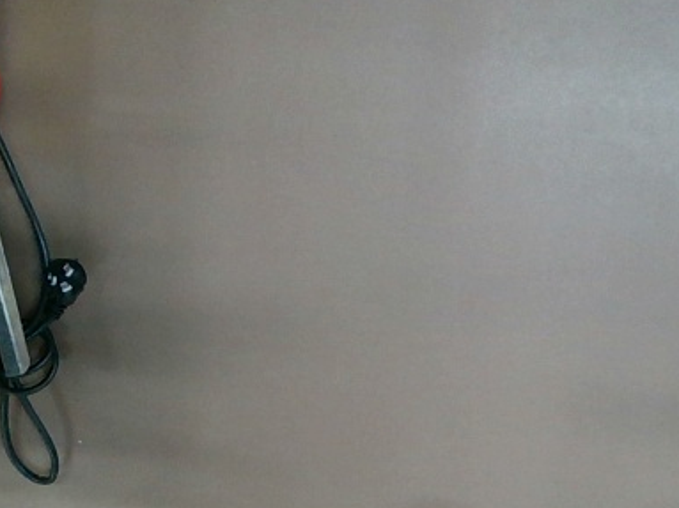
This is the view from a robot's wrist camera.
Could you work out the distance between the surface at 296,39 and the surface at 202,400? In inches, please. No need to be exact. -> 13
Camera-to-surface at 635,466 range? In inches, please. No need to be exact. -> 25
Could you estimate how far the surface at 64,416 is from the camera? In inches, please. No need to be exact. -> 25
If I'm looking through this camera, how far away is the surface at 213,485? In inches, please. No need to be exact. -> 25
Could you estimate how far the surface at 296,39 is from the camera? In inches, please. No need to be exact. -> 23
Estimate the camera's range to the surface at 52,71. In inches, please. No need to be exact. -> 23
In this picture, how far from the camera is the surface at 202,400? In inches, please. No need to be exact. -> 25
